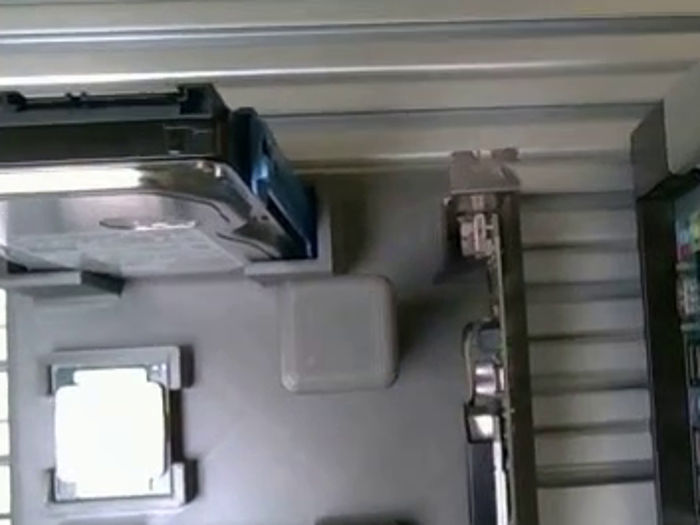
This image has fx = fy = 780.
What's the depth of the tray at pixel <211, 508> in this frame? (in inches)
13.0
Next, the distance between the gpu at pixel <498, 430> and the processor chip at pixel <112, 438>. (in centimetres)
16.2
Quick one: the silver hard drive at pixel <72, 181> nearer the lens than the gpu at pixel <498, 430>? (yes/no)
Yes
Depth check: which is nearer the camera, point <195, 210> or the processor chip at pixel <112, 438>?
point <195, 210>
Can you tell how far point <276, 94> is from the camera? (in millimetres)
360
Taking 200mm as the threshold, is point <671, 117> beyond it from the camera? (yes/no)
Yes
